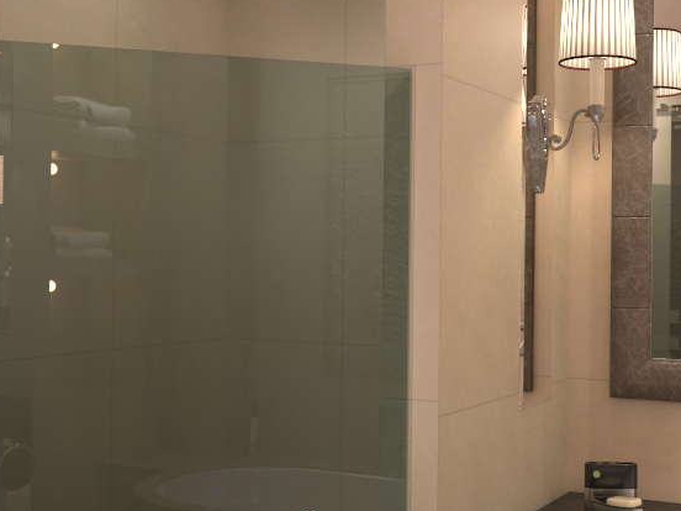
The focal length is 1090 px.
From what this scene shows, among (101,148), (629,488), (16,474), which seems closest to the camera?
(629,488)

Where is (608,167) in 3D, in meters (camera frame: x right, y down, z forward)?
(0.66, -0.22, 2.66)

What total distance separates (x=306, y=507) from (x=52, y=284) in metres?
1.55

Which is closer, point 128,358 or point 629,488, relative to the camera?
point 629,488

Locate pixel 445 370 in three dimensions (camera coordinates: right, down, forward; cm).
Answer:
(20, 22, 207)

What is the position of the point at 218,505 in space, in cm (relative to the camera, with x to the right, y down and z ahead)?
(-54, 112, 498)

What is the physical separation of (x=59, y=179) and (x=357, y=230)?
4.64 feet

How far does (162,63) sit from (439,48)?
3.59 m

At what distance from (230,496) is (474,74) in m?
3.25

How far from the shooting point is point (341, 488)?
477 cm

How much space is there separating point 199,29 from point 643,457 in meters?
1.88

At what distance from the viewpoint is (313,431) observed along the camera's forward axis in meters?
4.90

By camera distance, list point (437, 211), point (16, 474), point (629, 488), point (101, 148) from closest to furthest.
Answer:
point (437, 211) → point (629, 488) → point (16, 474) → point (101, 148)

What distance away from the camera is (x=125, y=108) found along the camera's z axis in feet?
17.6

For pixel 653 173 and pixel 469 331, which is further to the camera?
pixel 653 173

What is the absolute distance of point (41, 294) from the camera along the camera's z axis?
5096mm

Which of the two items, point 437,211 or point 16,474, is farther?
point 16,474

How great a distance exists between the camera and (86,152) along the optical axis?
528cm

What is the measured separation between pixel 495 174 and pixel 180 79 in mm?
3425

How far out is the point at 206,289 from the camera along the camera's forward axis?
5.24 metres

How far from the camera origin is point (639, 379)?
258 cm

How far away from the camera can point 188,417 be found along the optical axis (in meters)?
5.06

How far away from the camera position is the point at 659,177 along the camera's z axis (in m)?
2.58
